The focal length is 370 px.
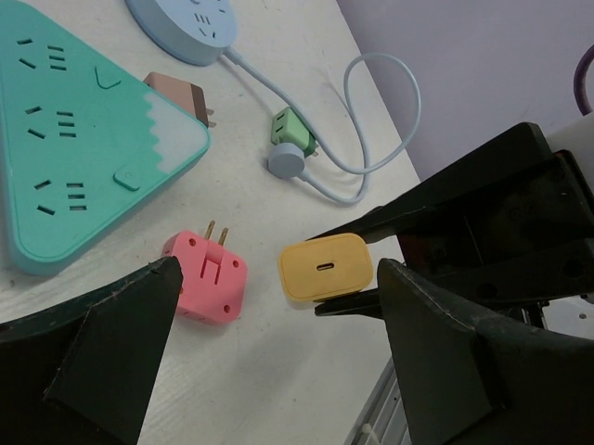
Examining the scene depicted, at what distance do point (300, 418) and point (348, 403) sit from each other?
2.77 inches

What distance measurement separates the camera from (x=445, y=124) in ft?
2.31

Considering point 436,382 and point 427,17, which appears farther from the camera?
point 427,17

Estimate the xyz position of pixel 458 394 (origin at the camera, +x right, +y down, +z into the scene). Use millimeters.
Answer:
(36, 36, 78)

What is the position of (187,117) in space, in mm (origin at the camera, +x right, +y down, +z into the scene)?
(-69, -73, 244)

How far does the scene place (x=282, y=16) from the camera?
19.72 inches

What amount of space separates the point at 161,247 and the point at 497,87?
0.66 m

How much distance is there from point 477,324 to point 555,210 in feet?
0.38

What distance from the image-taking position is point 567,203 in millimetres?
155

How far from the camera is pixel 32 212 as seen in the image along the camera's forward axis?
0.17m

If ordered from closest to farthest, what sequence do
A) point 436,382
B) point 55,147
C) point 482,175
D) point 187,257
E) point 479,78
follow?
point 436,382
point 482,175
point 55,147
point 187,257
point 479,78

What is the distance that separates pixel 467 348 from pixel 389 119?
0.68 meters

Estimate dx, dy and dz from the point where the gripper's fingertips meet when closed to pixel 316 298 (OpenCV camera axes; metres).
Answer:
(0.018, 0.016, 0.016)

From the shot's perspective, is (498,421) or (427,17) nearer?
(498,421)

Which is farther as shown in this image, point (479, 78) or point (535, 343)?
point (479, 78)

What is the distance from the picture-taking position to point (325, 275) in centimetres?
16.7

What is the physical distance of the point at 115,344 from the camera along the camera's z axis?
0.325 feet

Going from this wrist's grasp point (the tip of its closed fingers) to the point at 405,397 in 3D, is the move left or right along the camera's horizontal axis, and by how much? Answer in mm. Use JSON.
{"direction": "right", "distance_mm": 42}

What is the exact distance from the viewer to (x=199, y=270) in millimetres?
253

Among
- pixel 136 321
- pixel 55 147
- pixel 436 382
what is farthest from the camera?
pixel 55 147

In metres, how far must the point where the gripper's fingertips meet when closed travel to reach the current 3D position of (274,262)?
0.19

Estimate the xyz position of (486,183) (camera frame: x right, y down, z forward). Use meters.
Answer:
(0.091, -0.020, 0.168)

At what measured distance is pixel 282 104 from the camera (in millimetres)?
430

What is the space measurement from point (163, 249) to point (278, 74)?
11.28 inches

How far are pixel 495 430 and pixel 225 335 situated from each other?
0.738 feet

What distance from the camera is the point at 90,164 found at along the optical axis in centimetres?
19.7

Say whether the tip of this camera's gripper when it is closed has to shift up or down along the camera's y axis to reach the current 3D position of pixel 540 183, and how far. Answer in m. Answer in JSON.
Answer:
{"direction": "up", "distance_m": 0.036}
